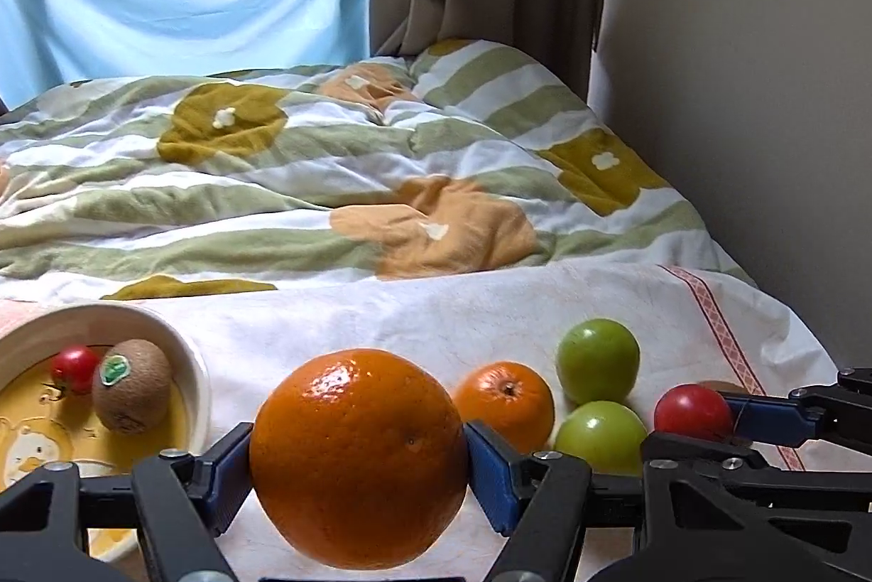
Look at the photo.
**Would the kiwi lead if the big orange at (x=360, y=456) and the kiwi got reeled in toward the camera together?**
no

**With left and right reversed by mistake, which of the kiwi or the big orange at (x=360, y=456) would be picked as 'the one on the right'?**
the kiwi

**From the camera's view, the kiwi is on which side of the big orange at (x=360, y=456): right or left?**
left

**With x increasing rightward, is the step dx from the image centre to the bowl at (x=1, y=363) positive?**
no

